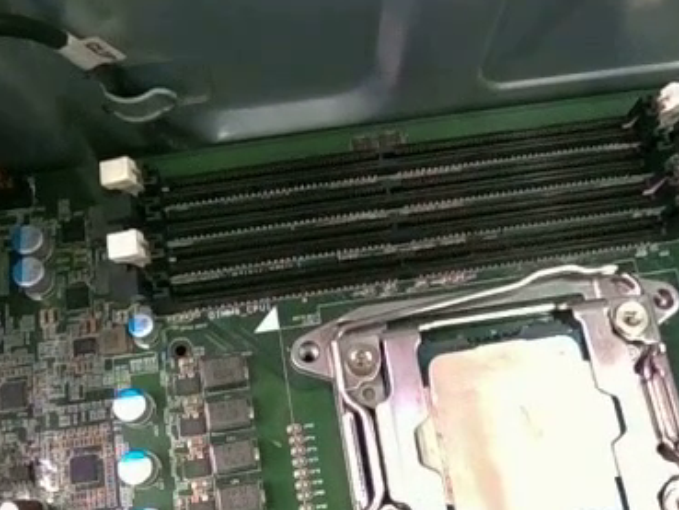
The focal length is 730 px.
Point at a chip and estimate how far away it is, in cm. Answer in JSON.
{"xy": [223, 372], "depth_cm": 17.9}
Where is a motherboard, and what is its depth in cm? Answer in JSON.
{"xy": [159, 374], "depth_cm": 18.5}
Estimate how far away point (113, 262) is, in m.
0.179
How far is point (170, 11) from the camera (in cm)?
15.7
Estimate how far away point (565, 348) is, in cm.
18.0
